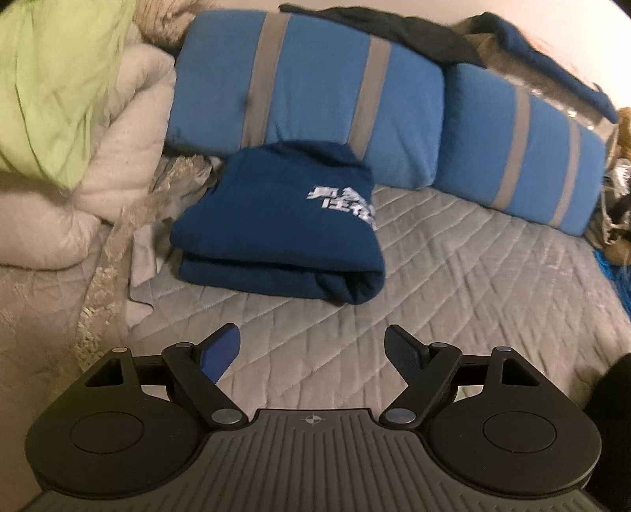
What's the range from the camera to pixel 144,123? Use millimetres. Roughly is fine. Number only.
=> 375
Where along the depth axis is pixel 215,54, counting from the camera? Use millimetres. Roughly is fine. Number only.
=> 422
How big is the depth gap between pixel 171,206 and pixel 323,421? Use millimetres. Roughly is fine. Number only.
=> 331
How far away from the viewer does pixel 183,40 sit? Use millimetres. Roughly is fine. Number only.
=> 447
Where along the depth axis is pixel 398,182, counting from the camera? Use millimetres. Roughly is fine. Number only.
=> 598
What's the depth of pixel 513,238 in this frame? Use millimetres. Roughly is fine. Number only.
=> 559
